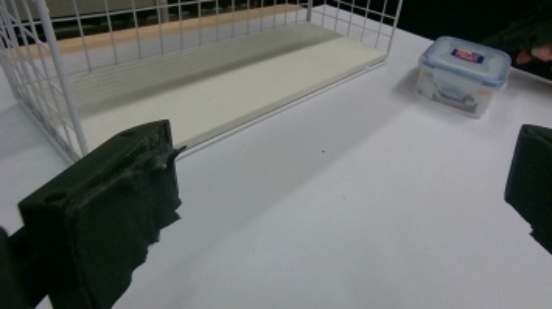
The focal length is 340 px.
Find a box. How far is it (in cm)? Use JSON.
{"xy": [464, 75], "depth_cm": 36.7}
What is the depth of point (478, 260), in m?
0.224
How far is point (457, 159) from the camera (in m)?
0.317
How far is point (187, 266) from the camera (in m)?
0.195
